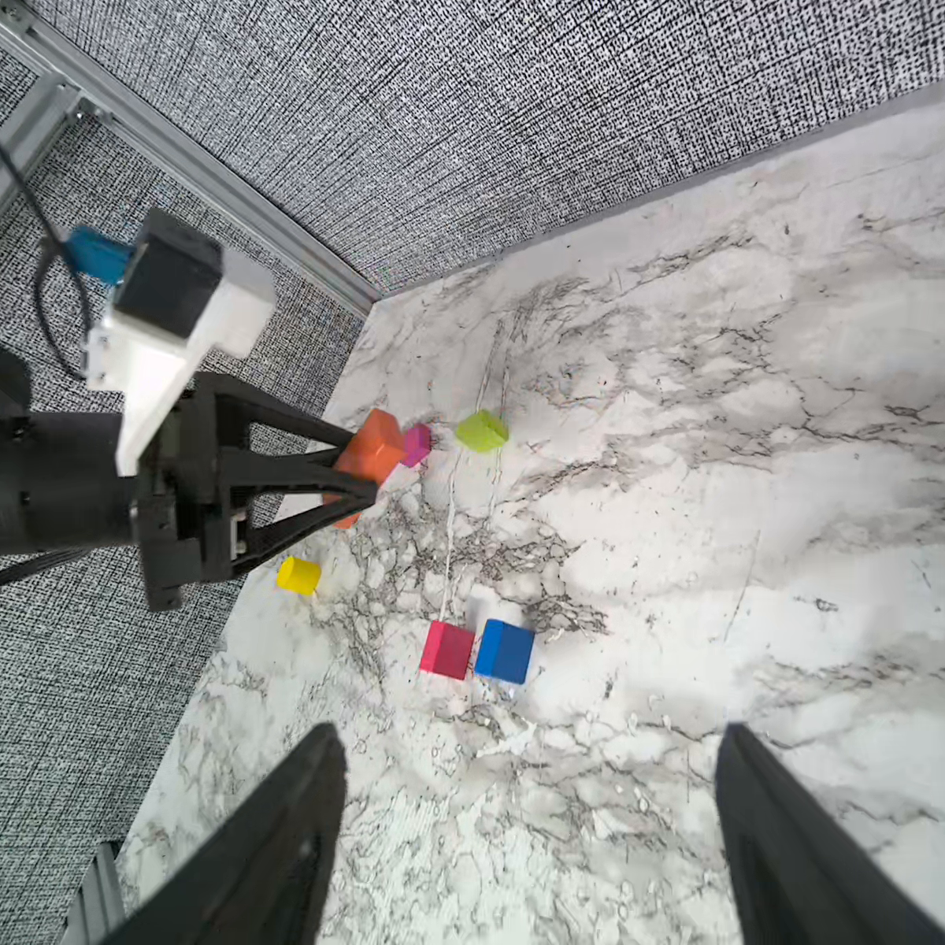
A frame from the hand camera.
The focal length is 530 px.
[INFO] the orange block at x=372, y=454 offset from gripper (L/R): 3.1 in left
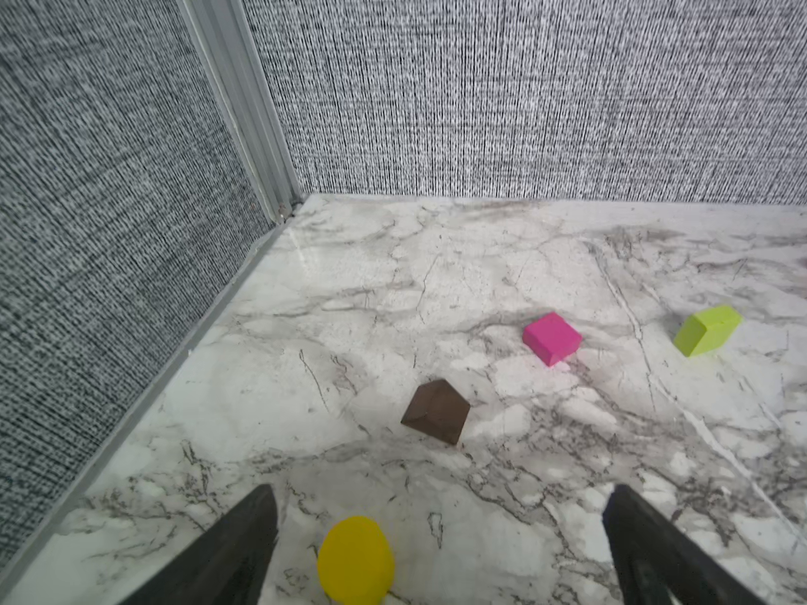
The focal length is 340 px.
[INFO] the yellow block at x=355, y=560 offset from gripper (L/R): 1.4 in left
